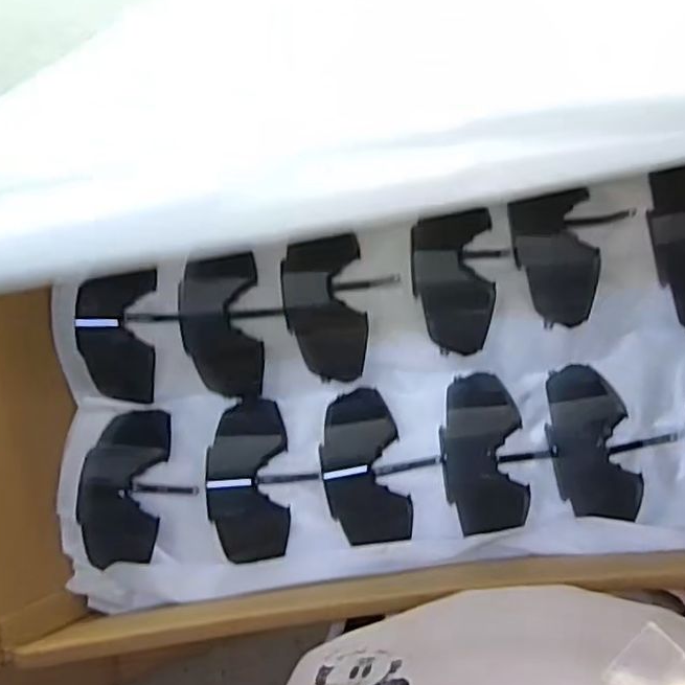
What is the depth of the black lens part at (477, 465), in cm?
52.1
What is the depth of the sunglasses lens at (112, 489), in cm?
52.5
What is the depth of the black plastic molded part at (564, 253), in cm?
50.9
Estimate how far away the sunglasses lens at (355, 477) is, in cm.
52.7
